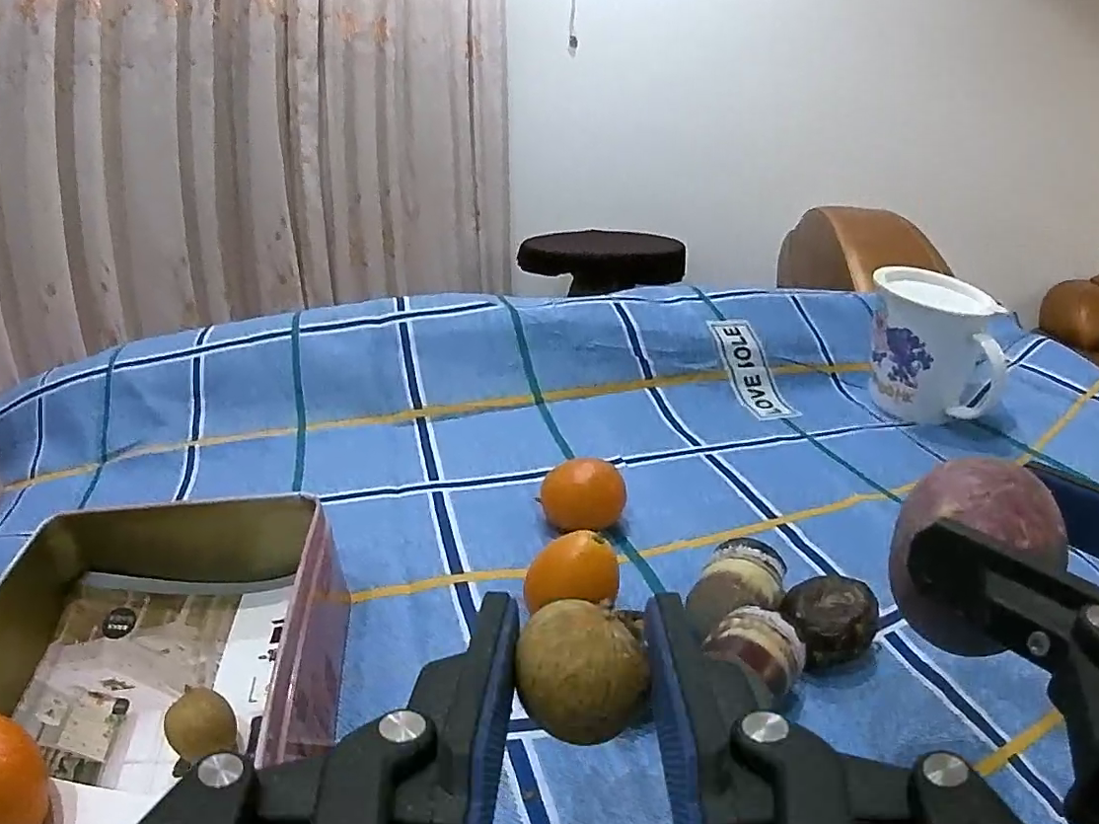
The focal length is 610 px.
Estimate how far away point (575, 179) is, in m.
2.474
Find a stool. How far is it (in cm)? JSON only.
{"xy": [601, 261], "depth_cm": 202.3}
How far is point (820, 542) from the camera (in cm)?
26.8
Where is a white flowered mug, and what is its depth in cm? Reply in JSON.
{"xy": [928, 342], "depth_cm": 36.0}
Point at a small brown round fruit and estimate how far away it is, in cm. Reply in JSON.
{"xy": [579, 670], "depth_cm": 10.3}
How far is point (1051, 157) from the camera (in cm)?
183.2
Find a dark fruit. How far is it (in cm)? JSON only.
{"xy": [832, 620], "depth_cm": 19.7}
